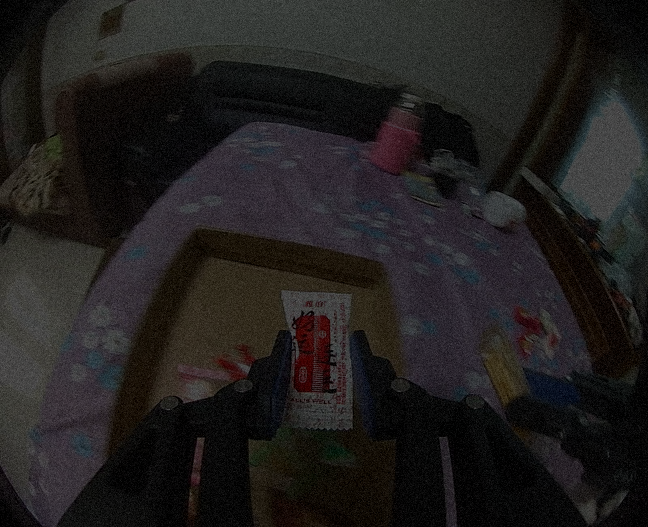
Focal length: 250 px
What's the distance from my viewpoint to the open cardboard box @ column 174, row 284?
roughly 19.8 cm

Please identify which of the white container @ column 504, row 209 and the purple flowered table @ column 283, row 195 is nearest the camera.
the purple flowered table

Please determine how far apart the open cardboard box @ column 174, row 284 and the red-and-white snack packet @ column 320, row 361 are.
roughly 16.1 cm

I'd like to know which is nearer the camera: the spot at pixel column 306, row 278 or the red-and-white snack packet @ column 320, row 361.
the red-and-white snack packet @ column 320, row 361

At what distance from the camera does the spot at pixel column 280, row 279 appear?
roughly 25.3 cm

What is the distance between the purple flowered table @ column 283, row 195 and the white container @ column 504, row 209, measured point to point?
roughly 50.1 cm

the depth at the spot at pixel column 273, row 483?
roughly 12.9 cm

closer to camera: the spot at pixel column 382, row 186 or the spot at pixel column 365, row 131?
the spot at pixel column 382, row 186

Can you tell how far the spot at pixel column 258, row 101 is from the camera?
roughly 110.1 cm

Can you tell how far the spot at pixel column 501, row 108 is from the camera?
roughly 114.8 cm

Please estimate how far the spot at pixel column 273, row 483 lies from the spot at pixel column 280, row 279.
roughly 19.0 cm

